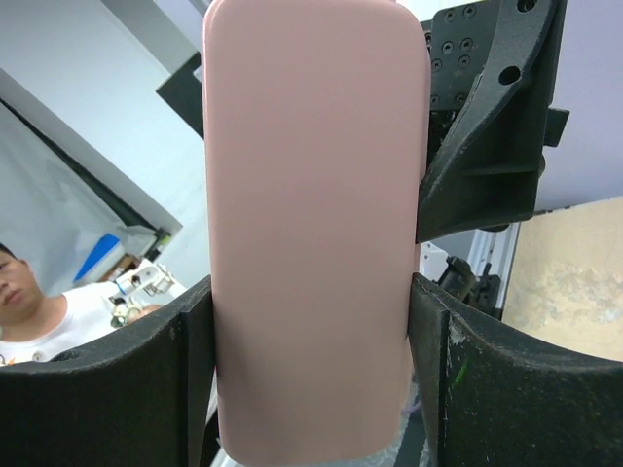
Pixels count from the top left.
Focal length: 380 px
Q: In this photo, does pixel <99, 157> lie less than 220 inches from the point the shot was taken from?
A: Yes.
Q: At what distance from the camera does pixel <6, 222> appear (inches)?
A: Around 85.4 inches.
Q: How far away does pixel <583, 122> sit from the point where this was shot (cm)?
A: Around 60.6 centimetres.
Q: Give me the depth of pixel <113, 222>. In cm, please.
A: Around 249.4 centimetres.
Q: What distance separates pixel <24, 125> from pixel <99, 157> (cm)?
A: Around 47.2 centimetres.
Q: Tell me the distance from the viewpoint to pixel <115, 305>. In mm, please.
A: Around 928 millimetres.
